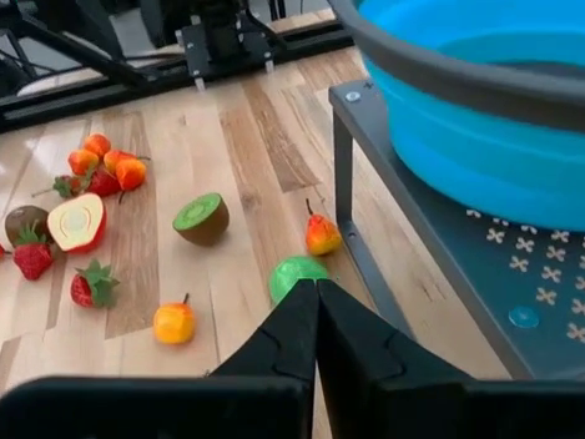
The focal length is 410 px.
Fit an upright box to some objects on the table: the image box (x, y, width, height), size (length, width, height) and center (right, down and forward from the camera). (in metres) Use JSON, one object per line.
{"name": "orange yellow pear", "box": [153, 293, 43, 51], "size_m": [0.047, 0.029, 0.026], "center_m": [-0.085, 0.075, 0.310]}
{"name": "orange yellow pear", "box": [306, 200, 36, 56], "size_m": [0.040, 0.029, 0.024], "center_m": [0.027, 0.013, 0.355]}
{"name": "halved kiwi", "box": [172, 192, 58, 54], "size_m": [0.049, 0.038, 0.040], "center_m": [-0.082, 0.004, 0.371]}

